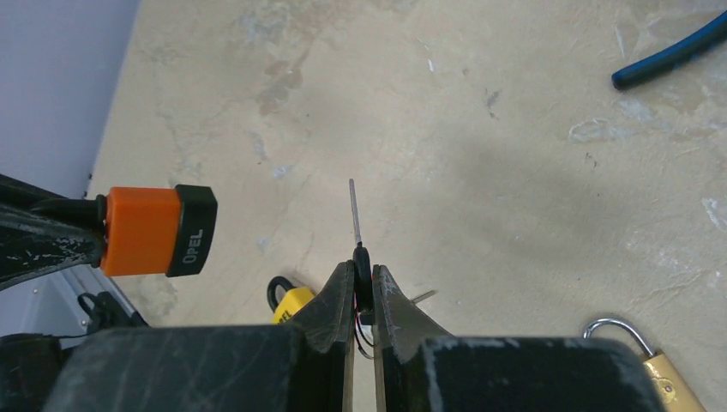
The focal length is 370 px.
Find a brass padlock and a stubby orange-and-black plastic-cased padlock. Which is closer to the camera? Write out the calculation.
Brass padlock: pixel (659, 368), depth: about 18.8 cm
Stubby orange-and-black plastic-cased padlock: pixel (159, 219), depth: about 15.7 cm
Depths: 15.7 < 18.8
Closer: stubby orange-and-black plastic-cased padlock
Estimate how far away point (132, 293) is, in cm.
45.9
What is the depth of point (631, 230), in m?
0.204
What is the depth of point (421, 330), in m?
0.081
